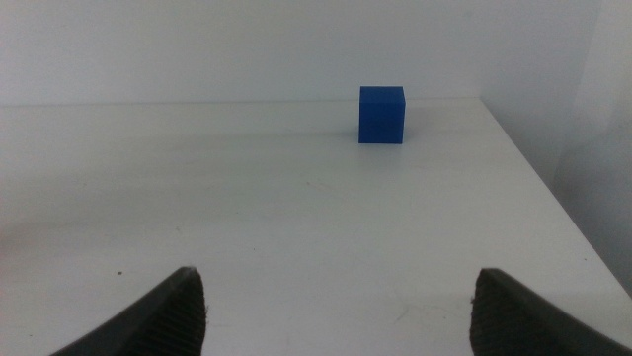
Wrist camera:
Compute the depth of the blue cube @ (x=381, y=115) in camera coordinates. In mm, please. -> 496 mm
Looking at this photo, would you say the point at (x=365, y=155) is nearer to the camera than the point at (x=80, y=307)? (Y/N) -> N
Could you tell me how far apart the point at (x=226, y=247) and the blue cube @ (x=381, y=115) really are (mm)? -> 235 mm
Farther one, the point at (x=34, y=119) or the point at (x=226, y=247)? -> the point at (x=34, y=119)
dist the point at (x=365, y=155) to the point at (x=34, y=119) (mm)? -> 461 mm
Can you tell how far the point at (x=620, y=289) is from the camera (mm)? -> 310 mm
